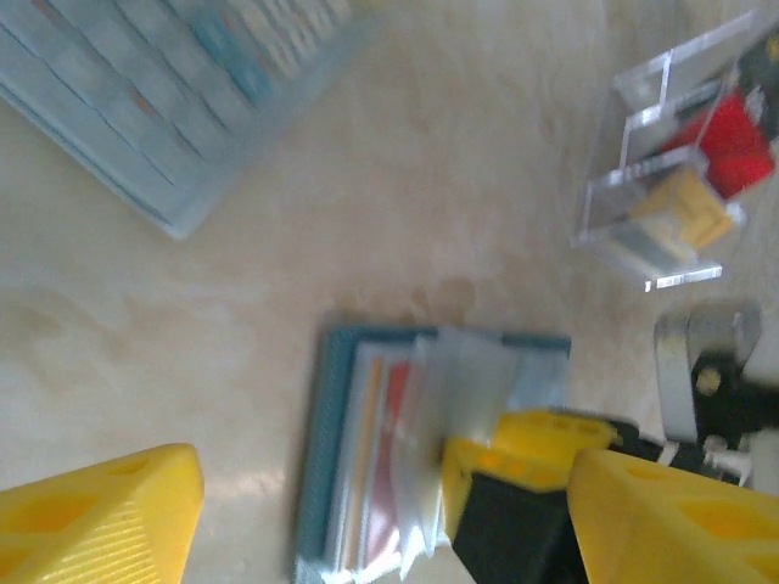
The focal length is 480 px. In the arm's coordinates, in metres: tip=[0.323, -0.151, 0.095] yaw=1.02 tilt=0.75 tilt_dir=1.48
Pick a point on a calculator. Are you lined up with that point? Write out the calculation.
Calculator: pixel (163, 94)
Going straight down, the gripper lands at: (227, 372)
Error right in the image ≈ -0.020 m
Error up in the image ≈ 0.080 m
Image right, in the arm's axes = (cos(yaw), sin(yaw)) = (cos(1.02), sin(1.02)) = (0.523, 0.852)
Image up, in the arm's axes = (-sin(yaw), cos(yaw)) = (-0.852, 0.523)
Move = error right × image right + error up × image up = -0.020 × (0.523, 0.852) + 0.080 × (-0.852, 0.523) = (-0.079, 0.025) m
Goal = tip + move = (0.323, -0.151) + (-0.079, 0.025) = (0.244, -0.126) m
Distance to move = √((-0.079)² + 0.025²) = 0.083 m
Lined up (within 0.02 m)? 0.083 ≥ 0.02, so no
